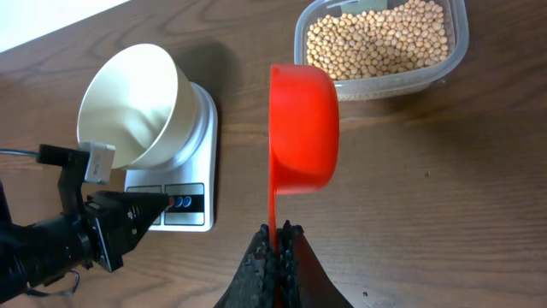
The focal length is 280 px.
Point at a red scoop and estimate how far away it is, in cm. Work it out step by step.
Position in the image: (304, 127)
Edge pixels: (269, 159), (337, 159)
Size in pixels = 337 - 269 = 68 px
True size: about 2.5 cm
Depth = focal length * true size / size in pixels = 280 * 2.5 / 68 = 10.3 cm
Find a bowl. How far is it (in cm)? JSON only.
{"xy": [133, 99], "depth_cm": 41.2}
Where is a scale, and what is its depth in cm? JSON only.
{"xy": [199, 145], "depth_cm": 37.7}
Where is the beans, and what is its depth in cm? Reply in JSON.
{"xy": [376, 38], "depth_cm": 29.1}
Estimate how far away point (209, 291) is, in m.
0.344
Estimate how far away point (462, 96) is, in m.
0.292
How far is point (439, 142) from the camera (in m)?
0.289
